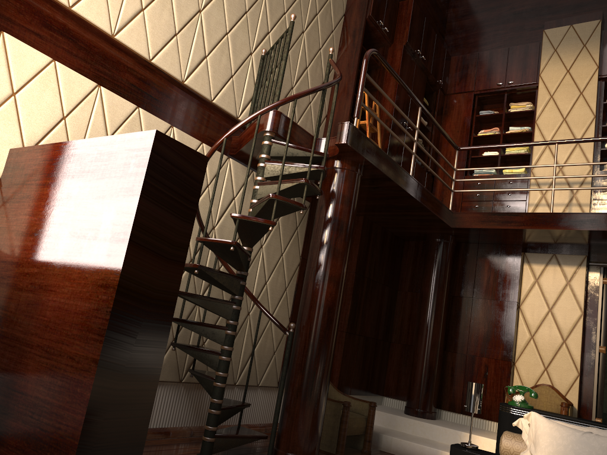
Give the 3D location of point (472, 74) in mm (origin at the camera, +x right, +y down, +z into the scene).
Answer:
(2124, -1916, 6598)

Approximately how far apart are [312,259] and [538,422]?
183 centimetres

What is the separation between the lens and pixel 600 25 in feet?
19.1

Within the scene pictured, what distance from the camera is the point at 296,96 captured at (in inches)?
133

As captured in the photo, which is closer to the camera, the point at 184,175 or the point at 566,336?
the point at 184,175

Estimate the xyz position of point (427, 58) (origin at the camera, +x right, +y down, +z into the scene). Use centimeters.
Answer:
(146, -199, 621)

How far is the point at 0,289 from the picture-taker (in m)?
2.48

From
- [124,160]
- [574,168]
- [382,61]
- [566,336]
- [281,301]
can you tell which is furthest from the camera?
[574,168]

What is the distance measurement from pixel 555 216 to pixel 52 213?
4239mm

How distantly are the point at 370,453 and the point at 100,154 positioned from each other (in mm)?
3416

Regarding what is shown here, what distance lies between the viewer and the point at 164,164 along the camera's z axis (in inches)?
85.2

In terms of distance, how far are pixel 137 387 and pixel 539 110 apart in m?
5.47

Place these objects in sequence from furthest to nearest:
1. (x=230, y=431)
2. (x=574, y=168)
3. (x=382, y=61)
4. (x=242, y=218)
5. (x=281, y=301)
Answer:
(x=574, y=168), (x=281, y=301), (x=382, y=61), (x=230, y=431), (x=242, y=218)

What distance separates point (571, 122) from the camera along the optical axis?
18.8 ft

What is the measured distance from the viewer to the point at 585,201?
17.8 feet

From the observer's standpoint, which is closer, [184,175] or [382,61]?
[184,175]

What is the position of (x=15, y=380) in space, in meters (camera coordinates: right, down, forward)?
(-1.21, 0.64, 2.20)

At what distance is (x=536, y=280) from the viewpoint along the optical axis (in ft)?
18.0

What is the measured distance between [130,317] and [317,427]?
2.03 metres

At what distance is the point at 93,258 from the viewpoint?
213 centimetres

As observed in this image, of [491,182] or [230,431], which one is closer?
[230,431]

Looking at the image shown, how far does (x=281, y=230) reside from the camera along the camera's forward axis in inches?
188

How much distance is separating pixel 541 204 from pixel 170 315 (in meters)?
4.69
